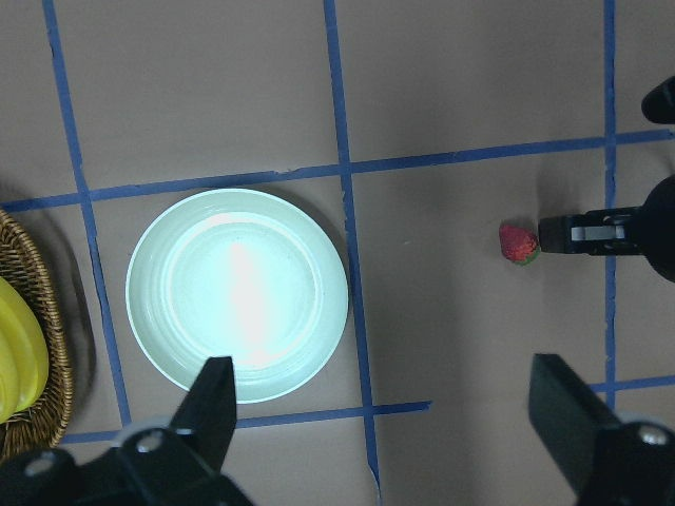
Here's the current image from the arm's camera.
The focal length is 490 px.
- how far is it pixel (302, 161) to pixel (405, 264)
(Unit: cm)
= 13.4
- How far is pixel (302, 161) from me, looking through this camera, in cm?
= 44.3
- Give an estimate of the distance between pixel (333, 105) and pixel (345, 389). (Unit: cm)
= 26.8
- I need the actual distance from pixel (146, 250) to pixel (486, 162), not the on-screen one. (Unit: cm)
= 31.4
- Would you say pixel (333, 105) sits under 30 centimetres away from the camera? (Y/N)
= N
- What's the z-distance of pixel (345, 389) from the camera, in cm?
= 48.3
